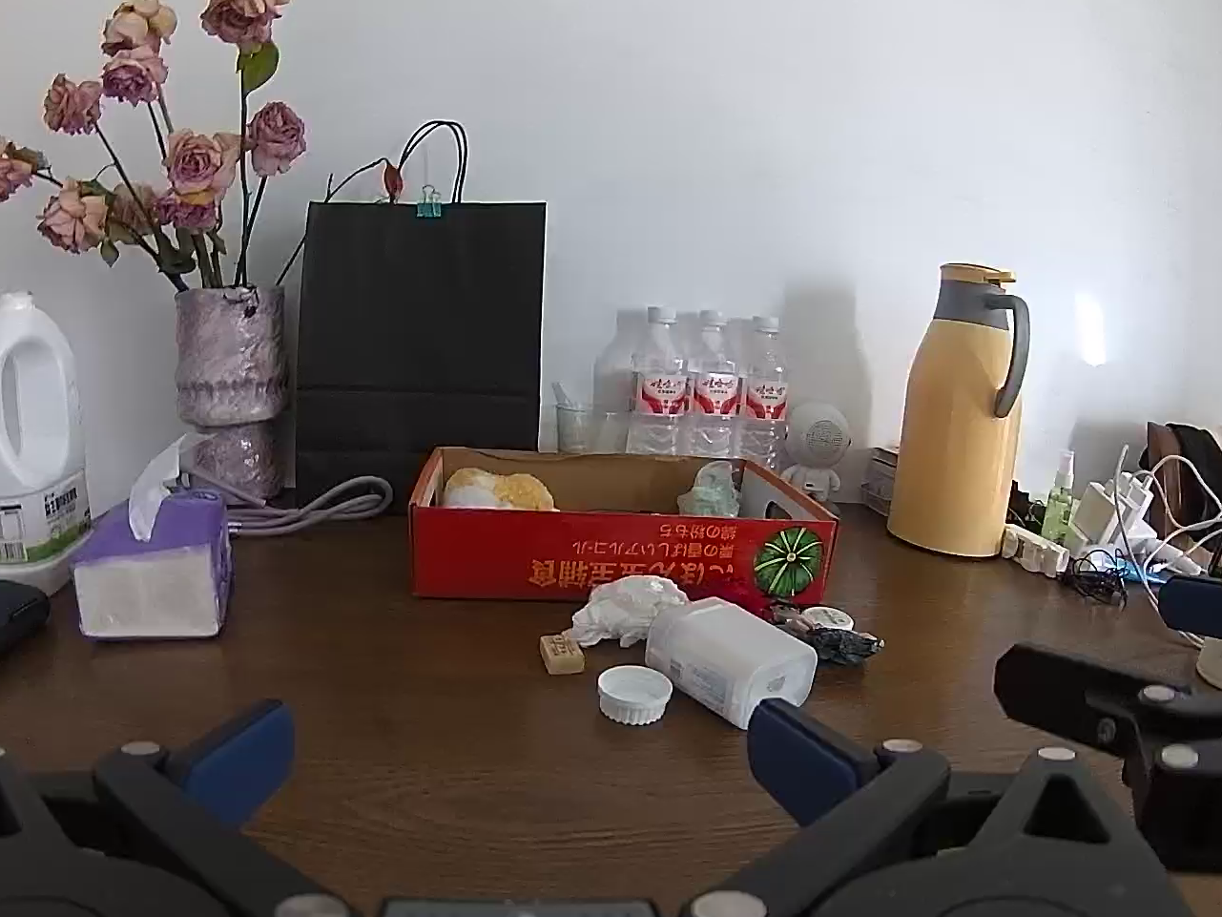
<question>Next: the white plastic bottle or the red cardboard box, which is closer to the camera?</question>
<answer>white plastic bottle</answer>
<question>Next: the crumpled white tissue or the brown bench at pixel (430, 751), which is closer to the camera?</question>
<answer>brown bench</answer>
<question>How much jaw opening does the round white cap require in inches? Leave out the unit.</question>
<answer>1.6</answer>
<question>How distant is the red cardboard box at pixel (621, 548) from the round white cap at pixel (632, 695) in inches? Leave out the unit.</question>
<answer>6.1</answer>
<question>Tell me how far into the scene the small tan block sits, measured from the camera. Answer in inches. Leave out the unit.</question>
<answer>16.8</answer>
